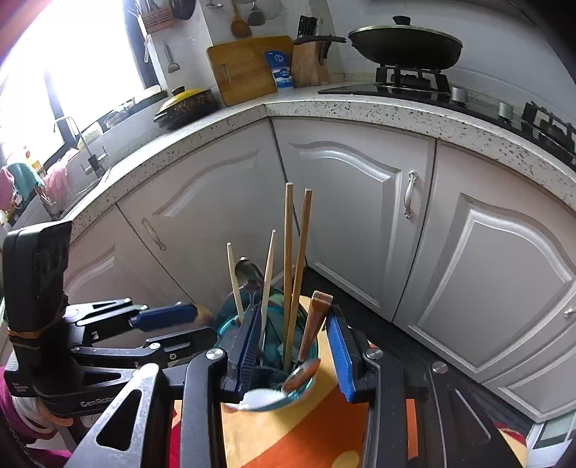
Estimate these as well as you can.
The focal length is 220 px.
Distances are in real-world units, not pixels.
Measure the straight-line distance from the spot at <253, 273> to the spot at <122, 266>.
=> It's about 18.8 inches.
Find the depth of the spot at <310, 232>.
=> Around 31.5 inches.
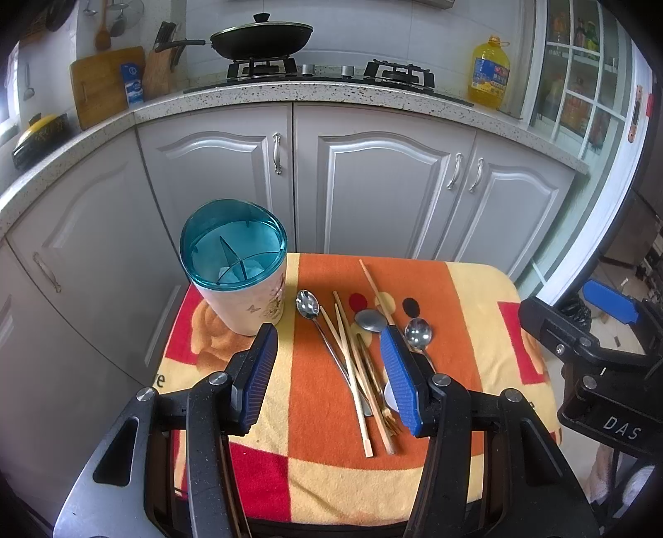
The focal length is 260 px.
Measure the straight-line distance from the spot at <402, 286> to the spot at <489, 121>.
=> It's about 18.0 inches.
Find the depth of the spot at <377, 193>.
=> Around 24.9 inches.
